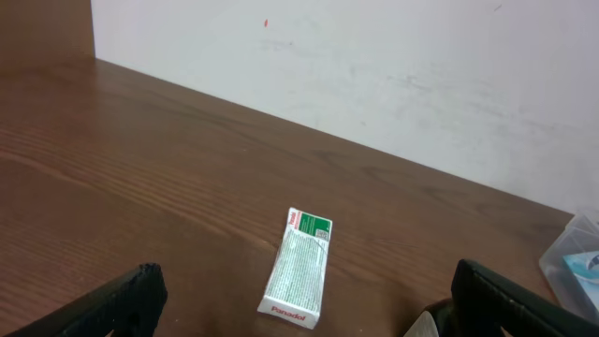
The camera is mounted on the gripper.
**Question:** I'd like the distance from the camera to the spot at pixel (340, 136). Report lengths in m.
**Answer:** about 0.615 m

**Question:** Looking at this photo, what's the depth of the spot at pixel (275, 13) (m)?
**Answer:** about 0.536 m

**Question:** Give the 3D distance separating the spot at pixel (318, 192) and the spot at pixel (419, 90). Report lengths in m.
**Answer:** about 0.276 m

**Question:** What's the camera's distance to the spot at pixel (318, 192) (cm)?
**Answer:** about 43.8 cm

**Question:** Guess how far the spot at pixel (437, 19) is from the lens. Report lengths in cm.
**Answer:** about 48.9 cm

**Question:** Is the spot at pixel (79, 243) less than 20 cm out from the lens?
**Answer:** no

